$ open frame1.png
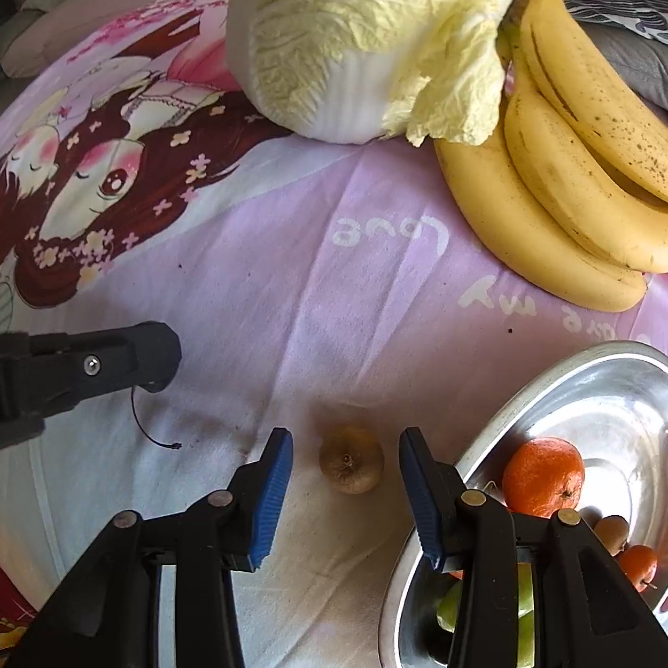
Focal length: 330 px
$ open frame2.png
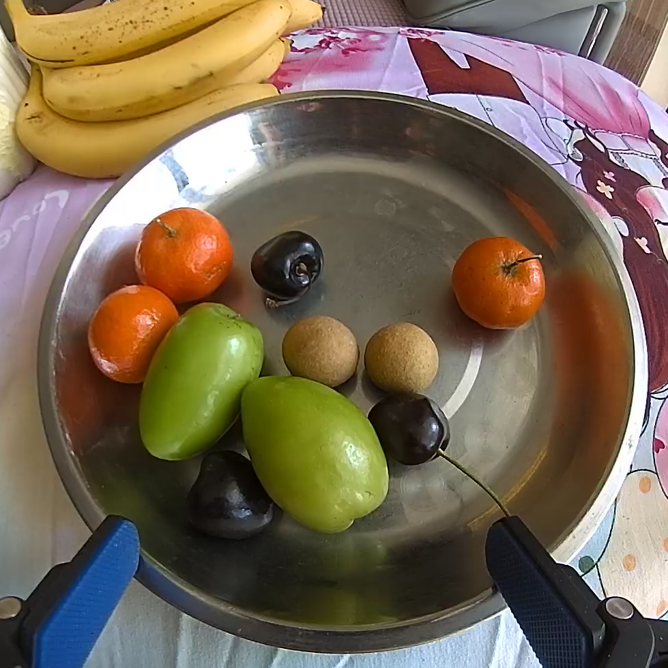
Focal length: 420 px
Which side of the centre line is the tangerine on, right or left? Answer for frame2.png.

Left.

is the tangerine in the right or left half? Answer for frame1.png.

Right.

